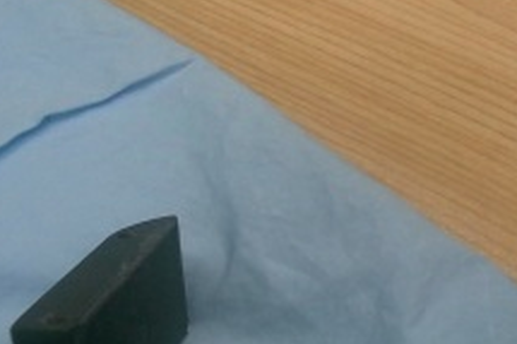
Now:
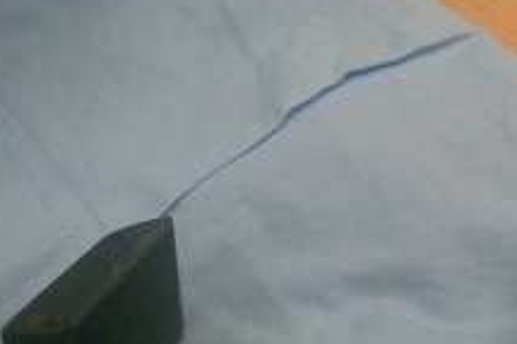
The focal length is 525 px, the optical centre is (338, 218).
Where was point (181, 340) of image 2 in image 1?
moved
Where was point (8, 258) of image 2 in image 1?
out of view
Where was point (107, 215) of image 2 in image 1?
out of view
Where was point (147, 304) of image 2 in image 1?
on the gripper
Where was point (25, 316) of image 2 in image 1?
on the gripper
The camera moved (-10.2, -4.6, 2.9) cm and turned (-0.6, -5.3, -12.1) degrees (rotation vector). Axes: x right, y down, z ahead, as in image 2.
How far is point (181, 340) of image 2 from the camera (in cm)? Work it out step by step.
Match in image 1: it moved, so can't triangulate
Estimated depth ≈ 9.1 cm
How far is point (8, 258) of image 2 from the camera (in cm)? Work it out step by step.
Match in image 1: out of view, so can't triangulate
Estimated depth ≈ 9.7 cm
